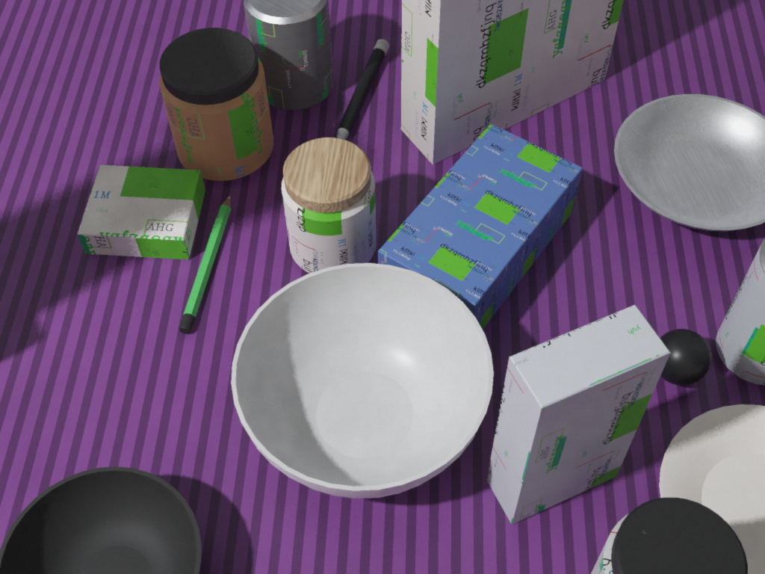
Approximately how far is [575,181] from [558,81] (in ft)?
0.46

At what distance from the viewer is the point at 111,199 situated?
0.84m

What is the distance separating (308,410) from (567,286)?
0.781ft

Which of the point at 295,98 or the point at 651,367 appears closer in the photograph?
the point at 651,367

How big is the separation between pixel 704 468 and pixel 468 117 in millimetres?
357

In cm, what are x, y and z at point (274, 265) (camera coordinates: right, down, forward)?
(-9.0, -1.8, 83.1)

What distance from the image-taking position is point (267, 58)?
2.898 ft

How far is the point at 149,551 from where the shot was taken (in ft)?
2.25

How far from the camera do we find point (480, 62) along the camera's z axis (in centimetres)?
82.5

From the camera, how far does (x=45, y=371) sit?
774mm

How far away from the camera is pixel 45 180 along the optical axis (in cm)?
88.8

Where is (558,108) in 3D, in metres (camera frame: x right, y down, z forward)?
(0.166, -0.168, 0.933)

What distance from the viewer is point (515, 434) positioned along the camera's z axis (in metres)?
0.62

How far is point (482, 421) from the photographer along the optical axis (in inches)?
29.33

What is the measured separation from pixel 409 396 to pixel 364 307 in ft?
0.25

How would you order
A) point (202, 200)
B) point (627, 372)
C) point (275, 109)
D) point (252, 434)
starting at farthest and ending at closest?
point (275, 109), point (202, 200), point (252, 434), point (627, 372)

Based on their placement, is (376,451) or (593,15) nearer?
(376,451)
